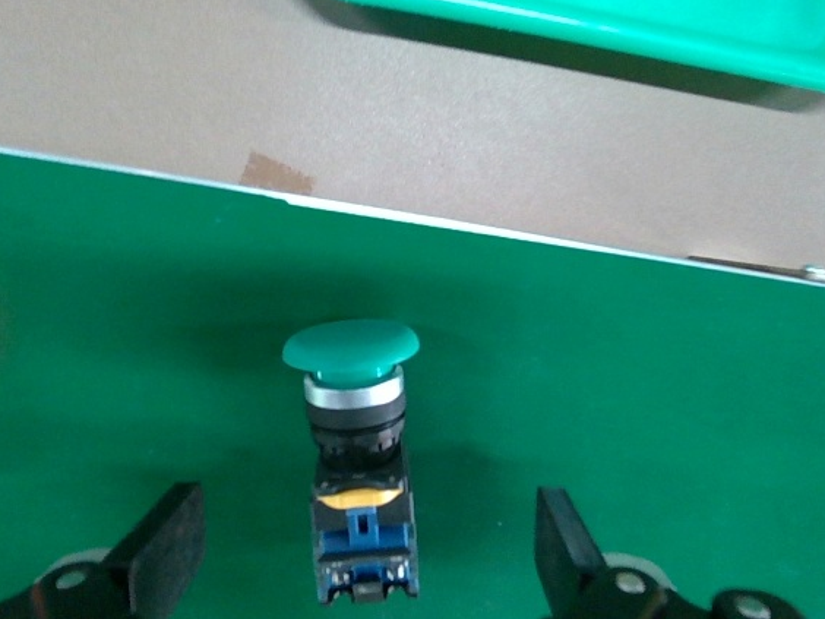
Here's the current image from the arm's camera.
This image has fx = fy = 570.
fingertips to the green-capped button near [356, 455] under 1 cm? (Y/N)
N
